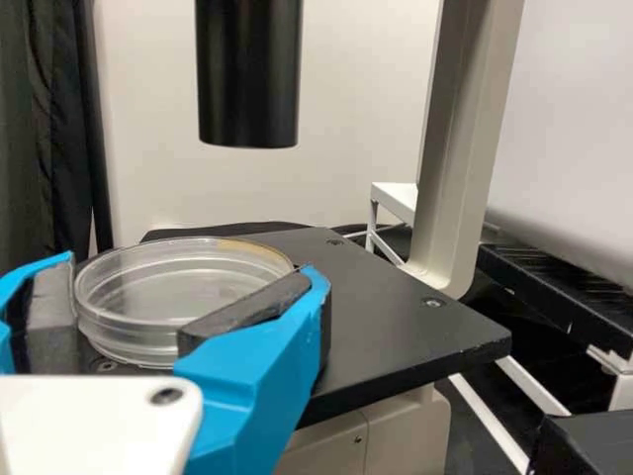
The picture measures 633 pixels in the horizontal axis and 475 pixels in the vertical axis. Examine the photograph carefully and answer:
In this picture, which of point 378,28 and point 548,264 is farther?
point 378,28

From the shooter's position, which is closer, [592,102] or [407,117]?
[592,102]

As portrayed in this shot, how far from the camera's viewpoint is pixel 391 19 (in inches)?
33.23

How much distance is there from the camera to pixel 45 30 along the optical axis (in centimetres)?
63.7

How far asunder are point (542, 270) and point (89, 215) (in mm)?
707

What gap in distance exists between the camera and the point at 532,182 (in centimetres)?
36.5

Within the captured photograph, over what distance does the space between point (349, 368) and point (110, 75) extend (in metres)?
0.76

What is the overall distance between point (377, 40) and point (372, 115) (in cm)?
13.8

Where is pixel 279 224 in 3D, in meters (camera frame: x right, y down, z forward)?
(-0.069, -0.020, 0.895)

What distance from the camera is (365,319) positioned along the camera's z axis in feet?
0.70

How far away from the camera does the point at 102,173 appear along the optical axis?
0.77 m

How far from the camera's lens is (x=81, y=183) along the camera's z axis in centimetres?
74.8

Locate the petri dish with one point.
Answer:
(173, 298)

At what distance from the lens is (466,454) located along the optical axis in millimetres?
392

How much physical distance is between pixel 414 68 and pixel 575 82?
611 mm

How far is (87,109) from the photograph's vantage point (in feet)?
2.37

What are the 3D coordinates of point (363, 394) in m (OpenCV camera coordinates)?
(0.019, 0.060, 0.167)

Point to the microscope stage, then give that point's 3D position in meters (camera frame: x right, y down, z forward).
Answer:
(396,328), at (0.038, 0.043, 0.206)
